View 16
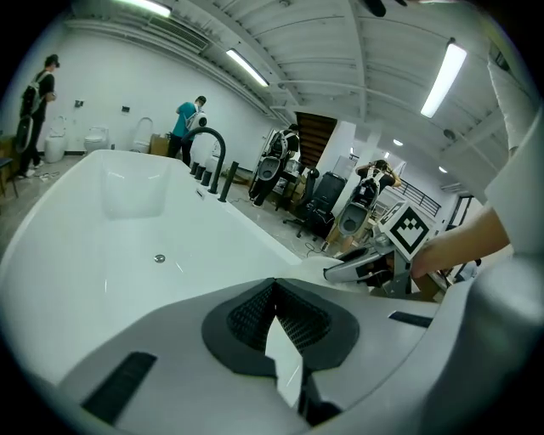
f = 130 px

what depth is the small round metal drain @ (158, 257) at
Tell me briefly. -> Looks like 0.58 metres.
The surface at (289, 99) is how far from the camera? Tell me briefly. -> It's roughly 2.75 metres from the lens.
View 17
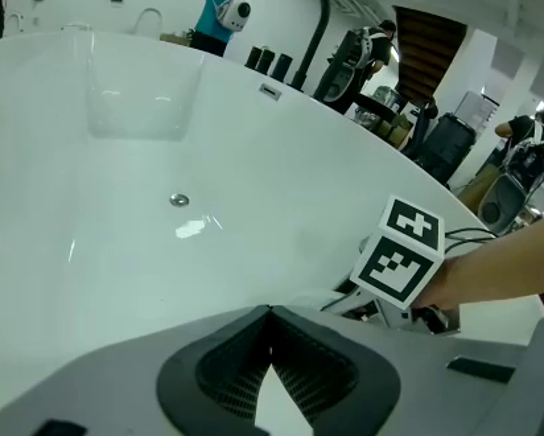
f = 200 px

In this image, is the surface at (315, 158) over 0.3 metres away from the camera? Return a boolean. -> true
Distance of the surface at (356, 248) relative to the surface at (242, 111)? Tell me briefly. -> approx 0.54 metres
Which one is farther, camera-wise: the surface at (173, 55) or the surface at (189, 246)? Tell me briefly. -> The surface at (173, 55), it's more distant.
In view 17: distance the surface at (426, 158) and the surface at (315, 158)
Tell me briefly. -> Estimated: 1.93 metres.
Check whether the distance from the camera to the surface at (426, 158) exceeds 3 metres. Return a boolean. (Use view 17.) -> false
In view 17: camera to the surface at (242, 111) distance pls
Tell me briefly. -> That's 0.60 metres.
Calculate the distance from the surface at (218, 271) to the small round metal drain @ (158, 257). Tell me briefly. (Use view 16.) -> That's roughly 0.42 metres.
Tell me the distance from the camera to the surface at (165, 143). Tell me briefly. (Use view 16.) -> Looks like 1.75 metres.
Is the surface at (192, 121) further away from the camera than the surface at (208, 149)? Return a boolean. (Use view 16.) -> false
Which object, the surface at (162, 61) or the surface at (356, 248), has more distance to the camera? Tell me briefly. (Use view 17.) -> The surface at (162, 61) is further.
